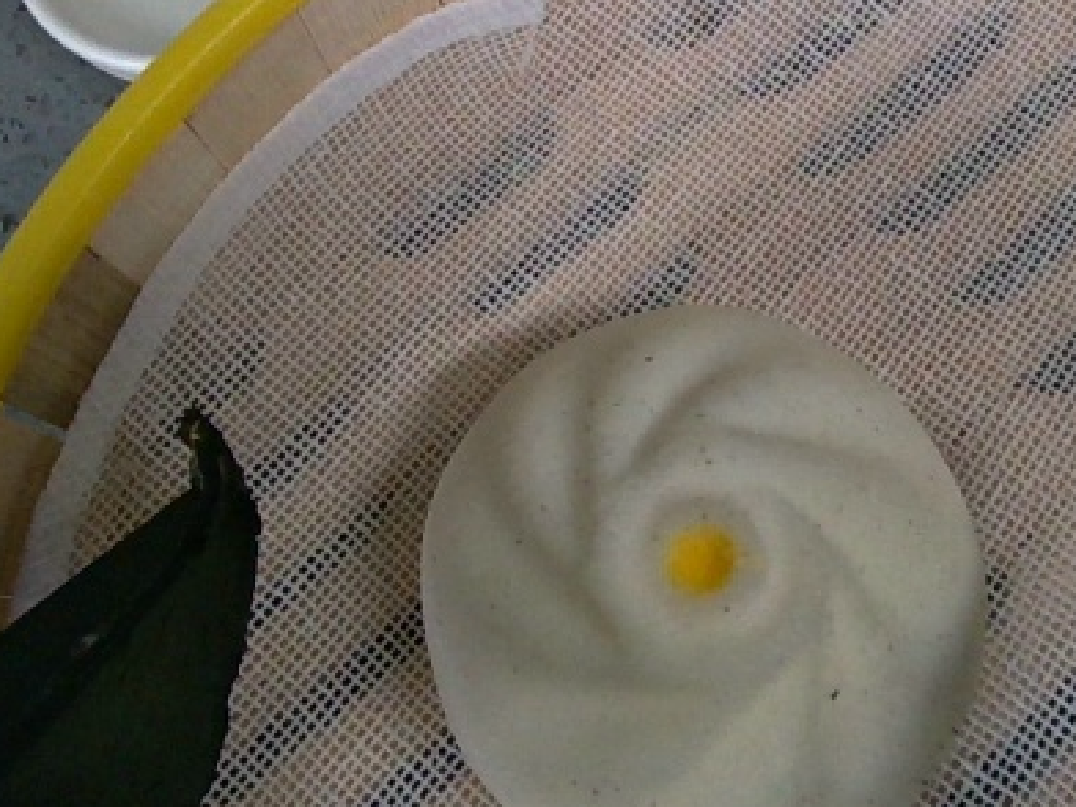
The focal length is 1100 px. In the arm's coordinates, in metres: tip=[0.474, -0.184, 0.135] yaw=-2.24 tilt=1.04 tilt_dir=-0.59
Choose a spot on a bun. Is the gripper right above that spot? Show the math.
Bun: pixel (698, 632)
Going straight down, the gripper lands at: (694, 507)
Gap right in the picture: about 0.000 m
Gap up in the picture: about -0.011 m
Picture right, in the arm's axes = (cos(yaw), sin(yaw)) = (cos(-2.24), sin(-2.24)) = (-0.620, -0.784)
Picture up, in the arm's axes = (-sin(yaw), cos(yaw)) = (0.784, -0.620)
Move = gap right * picture right + gap up * picture up = 0.000 * (-0.620, -0.784) + (-0.011) * (0.784, -0.620) = (-0.009, 0.007) m
Target = tip + move = (0.474, -0.184) + (-0.009, 0.007) = (0.465, -0.177) m
Length of the move = sqrt((-0.009)^2 + 0.007^2) = 0.011 m
Lined up (within 0.02 m)? 0.011 < 0.02, so yes
